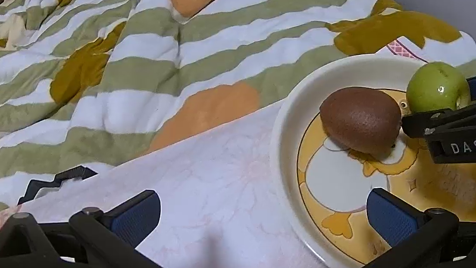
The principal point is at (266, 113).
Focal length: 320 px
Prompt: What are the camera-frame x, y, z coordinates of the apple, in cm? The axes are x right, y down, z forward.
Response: (12.4, -2.4, 20.6)

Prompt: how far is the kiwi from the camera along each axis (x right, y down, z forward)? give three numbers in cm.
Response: (6.8, -0.1, 22.3)

